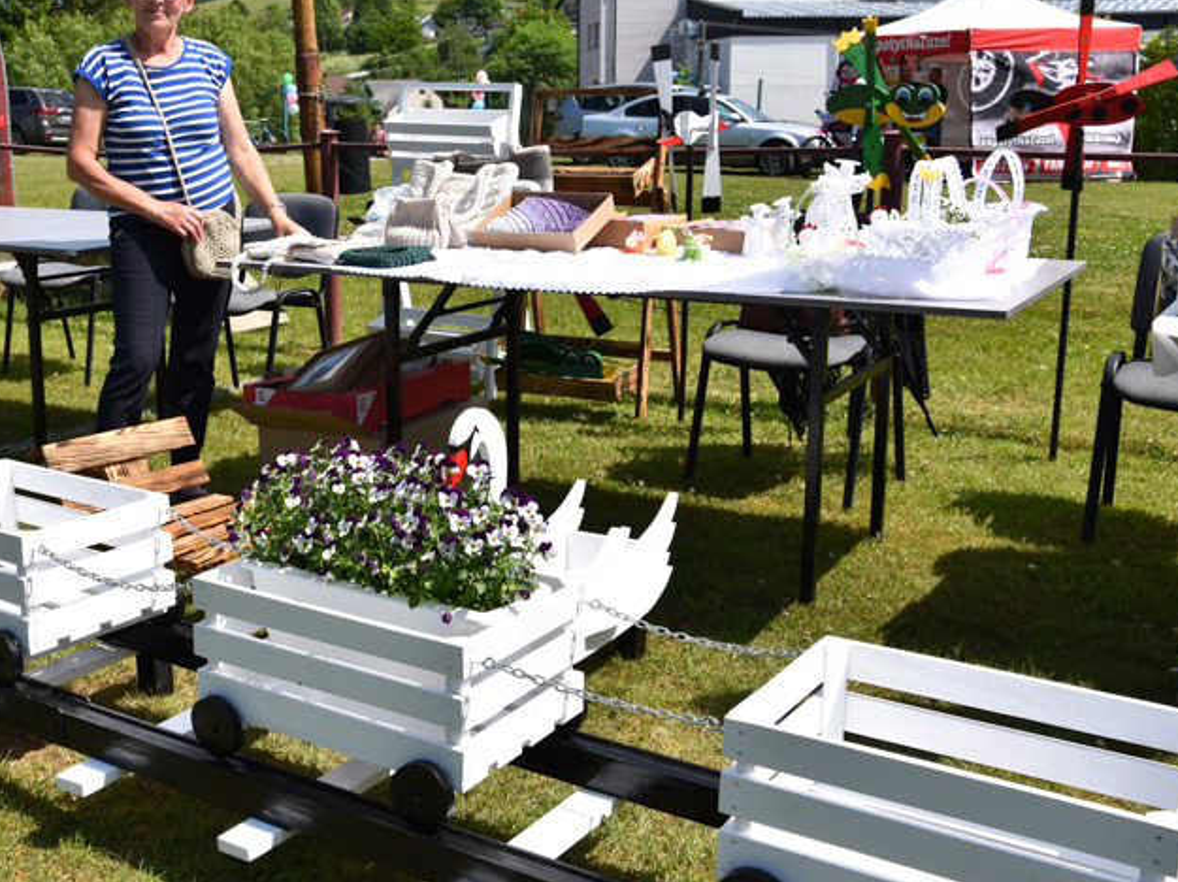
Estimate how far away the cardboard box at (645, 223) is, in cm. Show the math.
Endpoints: (589, 241), (686, 215)
Physical span ~ 34.8 cm
Apparent span = sqrt((686 - 589)**2 + (241 - 215)**2) = 100 px
Focal length ~ 1350 px
Distance = focal length * physical span / apparent span = 1350 * 34.8 / 100 = 469.8 cm
